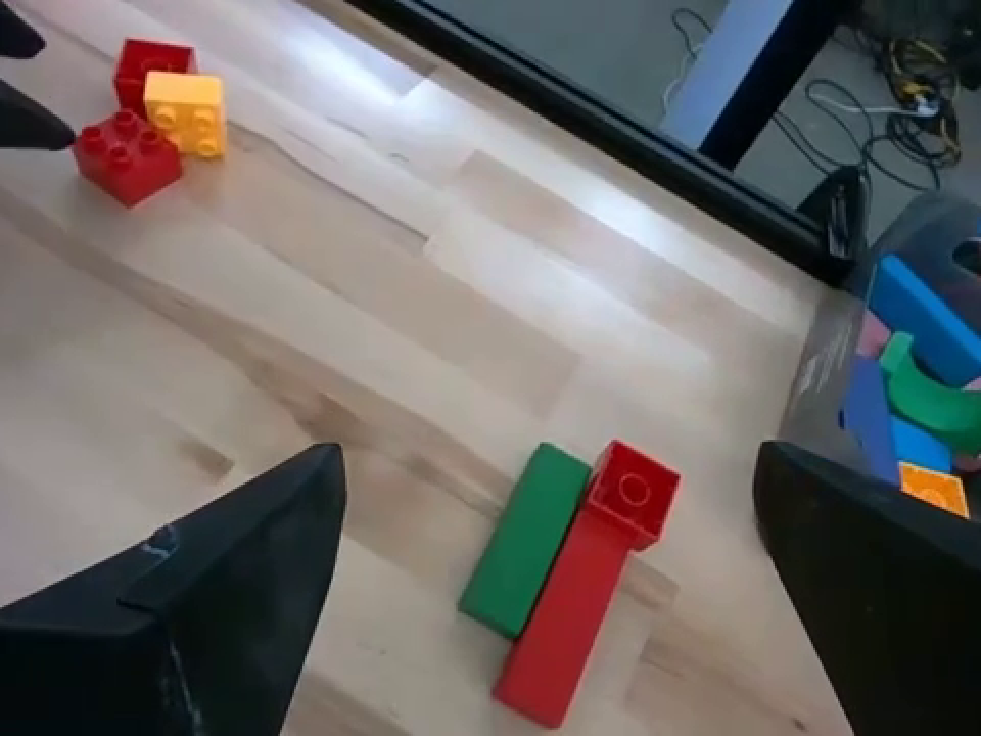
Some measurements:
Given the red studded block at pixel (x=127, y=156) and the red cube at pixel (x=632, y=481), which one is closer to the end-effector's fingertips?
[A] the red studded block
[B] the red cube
[B] the red cube
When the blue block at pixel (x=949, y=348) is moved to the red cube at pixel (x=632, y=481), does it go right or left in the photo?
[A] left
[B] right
[A] left
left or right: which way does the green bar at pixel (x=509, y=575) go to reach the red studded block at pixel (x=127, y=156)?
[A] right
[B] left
[B] left
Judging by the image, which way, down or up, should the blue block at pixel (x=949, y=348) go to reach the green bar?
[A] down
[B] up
[A] down
